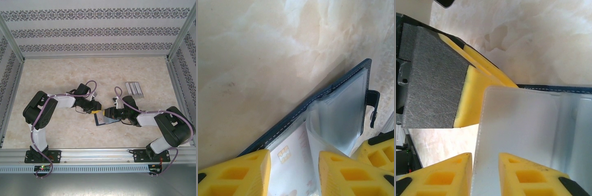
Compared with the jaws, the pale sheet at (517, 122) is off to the right.
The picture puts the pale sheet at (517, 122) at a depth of 10.2 centimeters.
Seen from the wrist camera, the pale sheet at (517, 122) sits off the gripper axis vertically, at 1.5 centimeters up.
